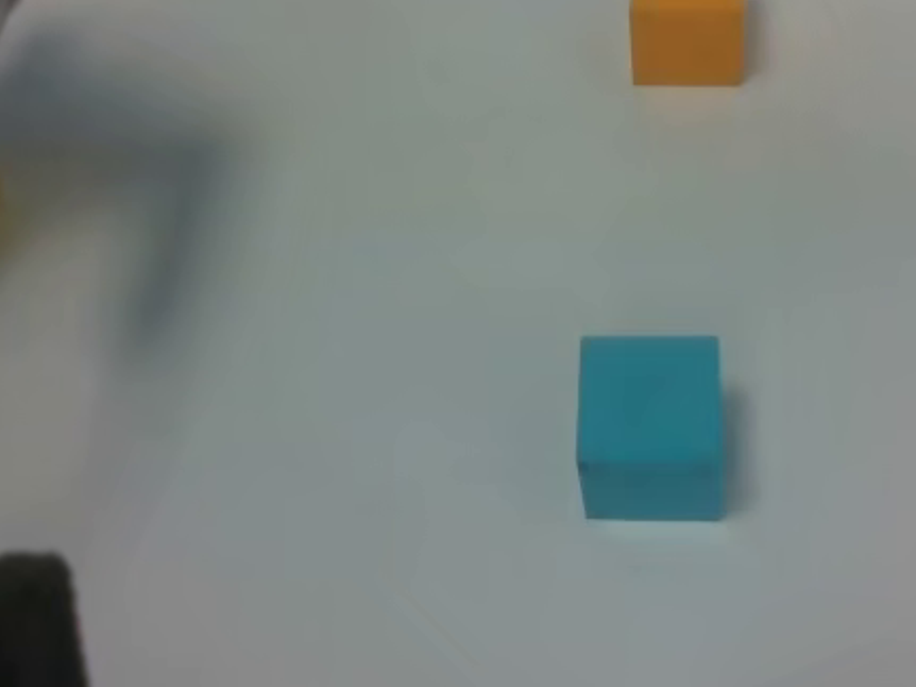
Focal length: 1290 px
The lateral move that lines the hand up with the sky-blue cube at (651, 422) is 2 in to the right.
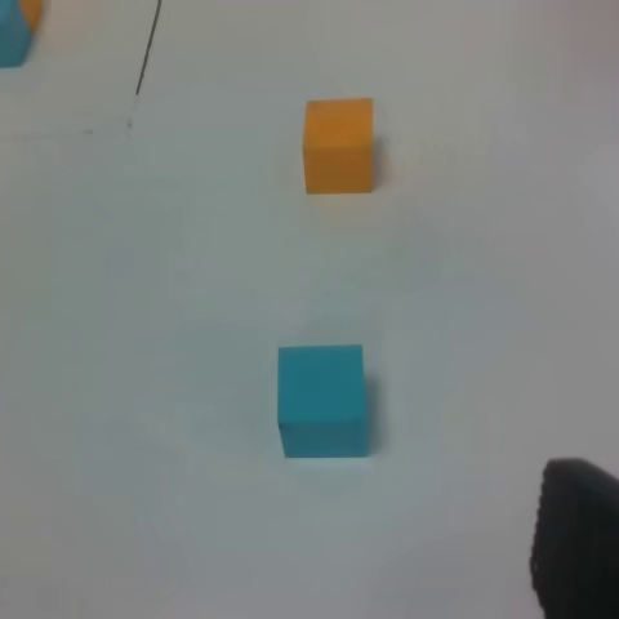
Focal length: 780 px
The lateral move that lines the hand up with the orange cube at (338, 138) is 3 in to the right.
